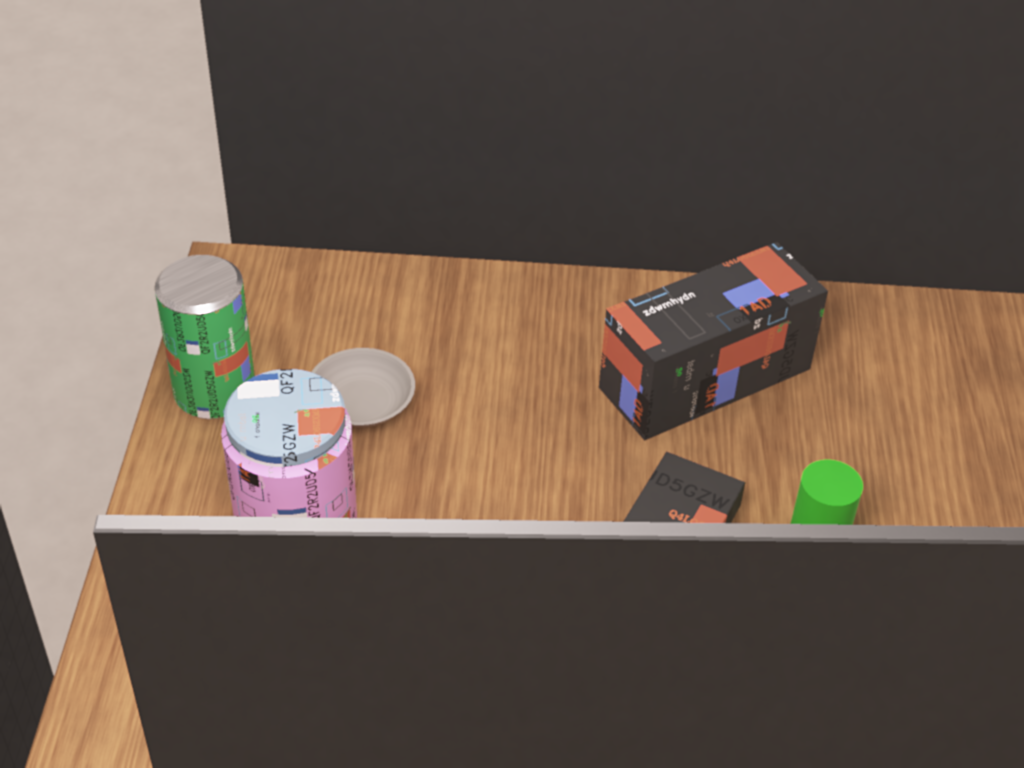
<question>Distance, the box located at 710,339 to the can located at 204,332?</question>
<answer>1.3 feet</answer>
<question>What is the distance between the camera and point 35,306?</question>
<answer>8.8 feet</answer>
<question>distance from camera to the box located at 710,339?</question>
<answer>4.0 feet</answer>
